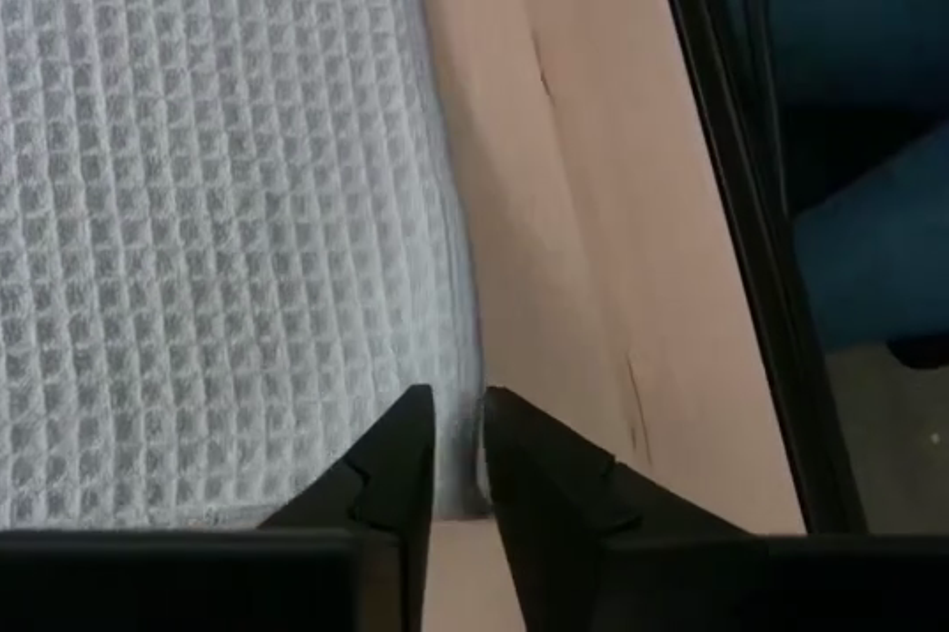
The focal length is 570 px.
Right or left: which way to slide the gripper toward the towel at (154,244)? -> Left, I think.
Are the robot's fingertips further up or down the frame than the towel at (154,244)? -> In the frame, the robot's fingertips appear further down.
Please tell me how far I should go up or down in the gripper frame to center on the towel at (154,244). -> Move 2.7 cm up.
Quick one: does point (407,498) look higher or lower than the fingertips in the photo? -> In the photo, point (407,498) appears lower than the fingertips.
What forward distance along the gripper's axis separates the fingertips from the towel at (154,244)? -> Estimated 3.2 cm.
